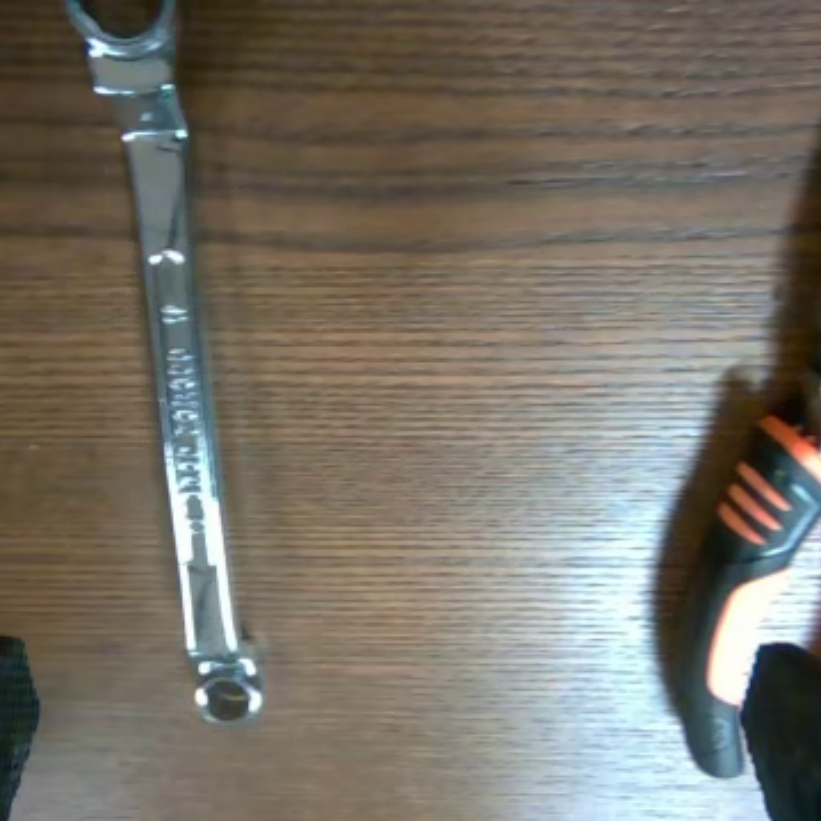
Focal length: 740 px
The silver wrench is positioned to the gripper's left.
Relative to the camera, the silver wrench sits at a depth of 12.2 cm.
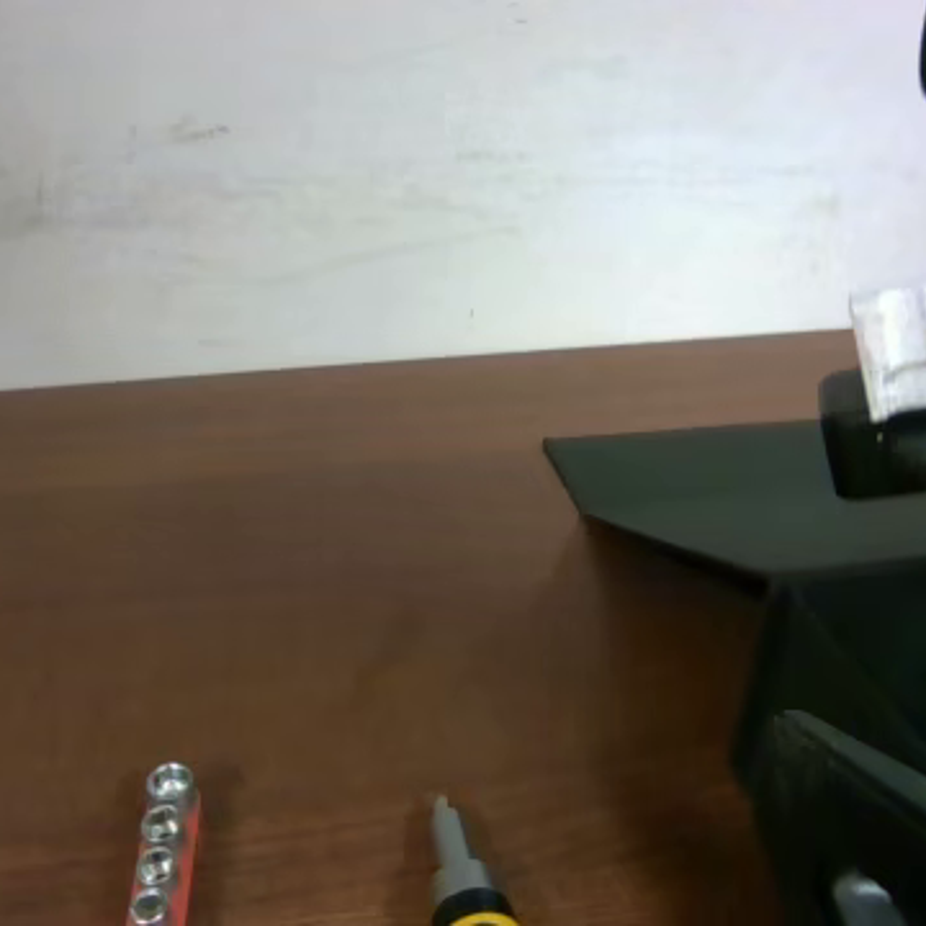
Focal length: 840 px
The screwdriver is positioned to the gripper's right.
Relative to the camera, the screwdriver sits at a depth of 24.2 cm.
